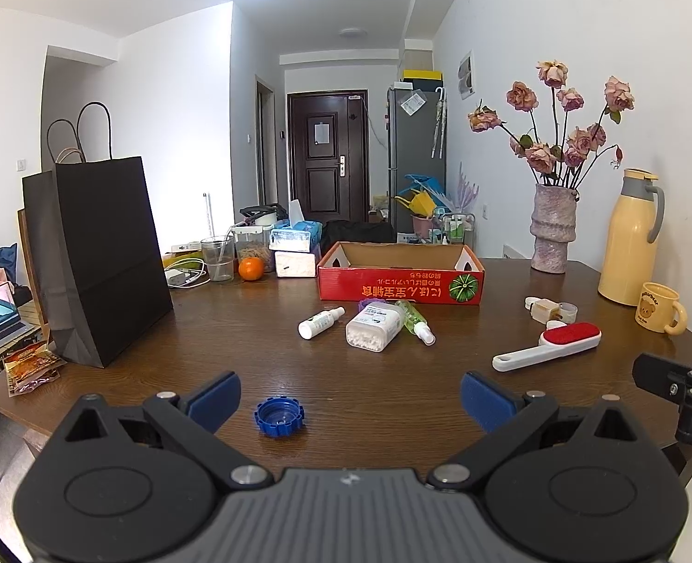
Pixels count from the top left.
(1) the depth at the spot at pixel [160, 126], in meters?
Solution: Close to 2.720 m.
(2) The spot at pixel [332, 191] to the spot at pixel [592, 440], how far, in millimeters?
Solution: Roughly 5163 mm.
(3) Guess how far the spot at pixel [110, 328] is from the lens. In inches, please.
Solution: Looks like 18.7 in.
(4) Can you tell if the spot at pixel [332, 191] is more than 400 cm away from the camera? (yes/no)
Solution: Yes.
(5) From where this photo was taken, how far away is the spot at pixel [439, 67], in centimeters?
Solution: 304.9 cm.
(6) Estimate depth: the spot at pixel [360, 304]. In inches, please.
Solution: Estimated at 24.7 in.
